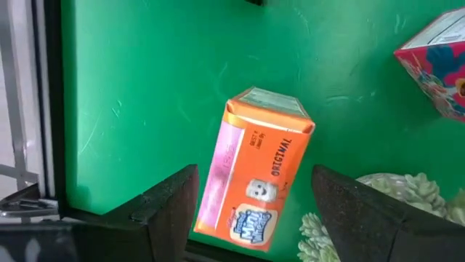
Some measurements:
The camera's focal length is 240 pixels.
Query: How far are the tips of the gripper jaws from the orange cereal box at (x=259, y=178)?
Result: 0.1 in
